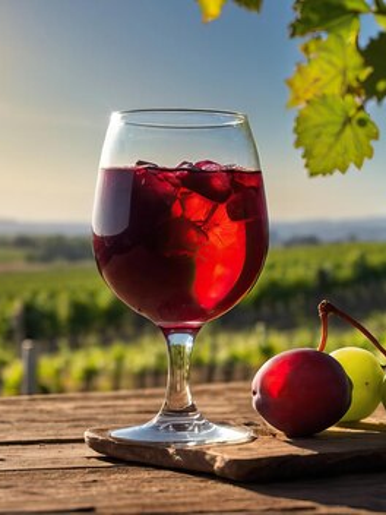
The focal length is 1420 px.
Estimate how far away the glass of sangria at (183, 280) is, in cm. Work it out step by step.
Edge pixels: (179, 107), (179, 445)
Physical size ≈ 17.3 cm
Size in the image = 445 − 107 = 338 px
Distance = focal length × physical size ÷ size in the image = 1420 × 17.3 ÷ 338 = 72.7 cm
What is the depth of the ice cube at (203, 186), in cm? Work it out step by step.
Edge pixels: (182, 184), (232, 185)
Physical size ≈ 2.5 cm
Size in the image = √((232 − 182)² + (185 − 184)²) = 50 px
Distance = focal length × physical size ÷ size in the image = 1420 × 2.5 ÷ 50 = 71.0 cm
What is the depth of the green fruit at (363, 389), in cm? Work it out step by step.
Edge pixels: (355, 346), (355, 422)
Physical size ≈ 4.2 cm
Size in the image = 422 − 346 = 76 px
Distance = focal length × physical size ÷ size in the image = 1420 × 4.2 ÷ 76 = 78.5 cm
